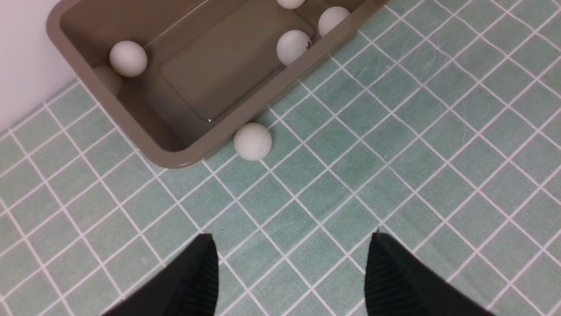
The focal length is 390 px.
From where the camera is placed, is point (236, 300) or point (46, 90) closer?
point (236, 300)

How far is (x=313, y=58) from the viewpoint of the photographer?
0.357m

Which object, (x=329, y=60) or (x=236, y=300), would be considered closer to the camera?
(x=236, y=300)

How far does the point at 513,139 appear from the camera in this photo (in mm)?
419

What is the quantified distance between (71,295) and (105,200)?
3.79 inches

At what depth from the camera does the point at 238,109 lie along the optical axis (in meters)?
0.343

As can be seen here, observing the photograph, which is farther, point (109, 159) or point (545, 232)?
point (109, 159)

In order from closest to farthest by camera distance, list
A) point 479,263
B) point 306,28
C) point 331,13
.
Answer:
point 479,263 < point 331,13 < point 306,28

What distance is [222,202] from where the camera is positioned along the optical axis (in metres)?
0.408

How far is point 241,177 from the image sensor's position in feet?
1.368

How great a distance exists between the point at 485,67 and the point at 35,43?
493 millimetres

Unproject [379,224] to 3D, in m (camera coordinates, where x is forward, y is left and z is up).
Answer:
(0.393, -0.096, -0.061)

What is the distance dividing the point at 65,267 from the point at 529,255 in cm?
45.0

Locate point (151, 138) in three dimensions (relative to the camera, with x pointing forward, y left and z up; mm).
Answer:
(337, 111, 21)

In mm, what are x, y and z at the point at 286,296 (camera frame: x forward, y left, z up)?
(372, -4, -125)

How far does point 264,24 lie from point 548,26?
33.8cm

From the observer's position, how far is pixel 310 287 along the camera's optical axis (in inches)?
14.73

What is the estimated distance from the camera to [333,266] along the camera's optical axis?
380 mm

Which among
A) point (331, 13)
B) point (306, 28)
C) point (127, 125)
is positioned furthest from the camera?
point (306, 28)

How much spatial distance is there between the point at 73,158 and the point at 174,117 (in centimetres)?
11.7

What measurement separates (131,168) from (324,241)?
22.0cm

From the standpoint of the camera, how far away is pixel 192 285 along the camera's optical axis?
0.090 meters

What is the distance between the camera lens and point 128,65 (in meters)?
0.445
